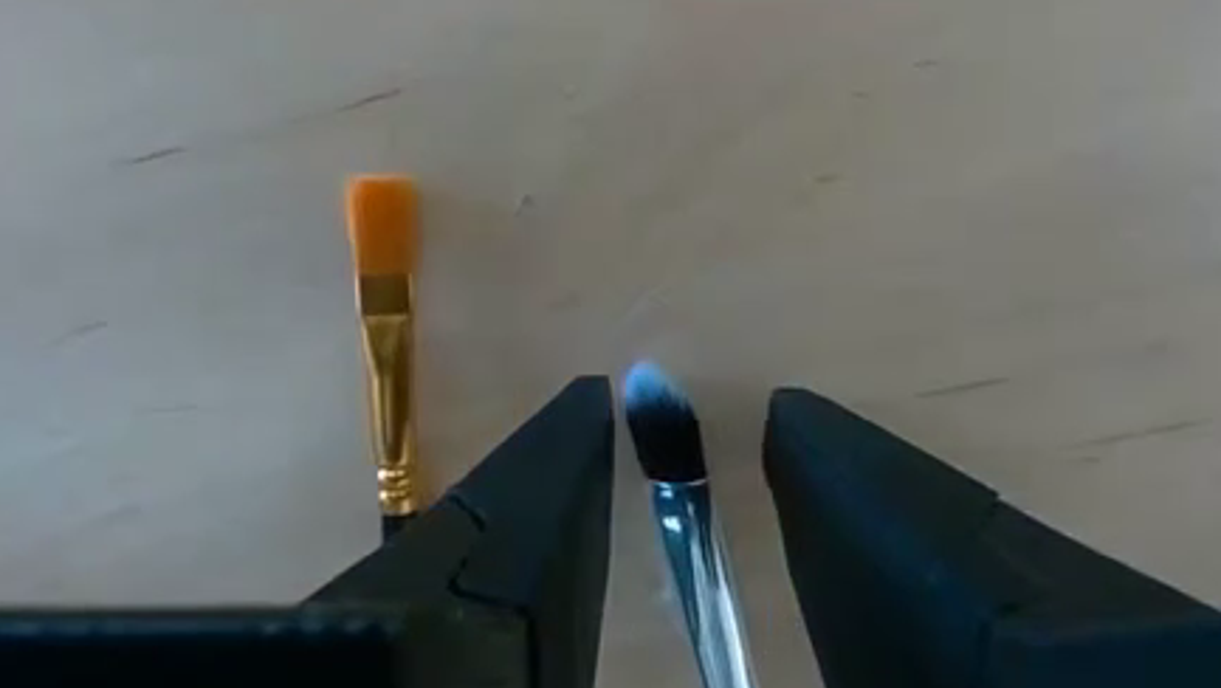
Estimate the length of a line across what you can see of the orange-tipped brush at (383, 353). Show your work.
True span ~ 4.4 cm
Endpoints: (381, 175), (385, 525)
Span in pixels = sqrt((385 - 381)**2 + (525 - 175)**2) = 350 px
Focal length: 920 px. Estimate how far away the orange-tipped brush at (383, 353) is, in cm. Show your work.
Depth = focal length * true span / span in pixels = 920 * 4.4 / 350 = 11.6 cm
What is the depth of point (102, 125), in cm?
11.5
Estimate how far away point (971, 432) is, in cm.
10.6
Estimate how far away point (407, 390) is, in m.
0.11
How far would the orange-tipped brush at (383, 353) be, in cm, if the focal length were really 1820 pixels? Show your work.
Depth = focal length * true span / span in pixels = 1820 * 4.4 / 350 = 22.9 cm
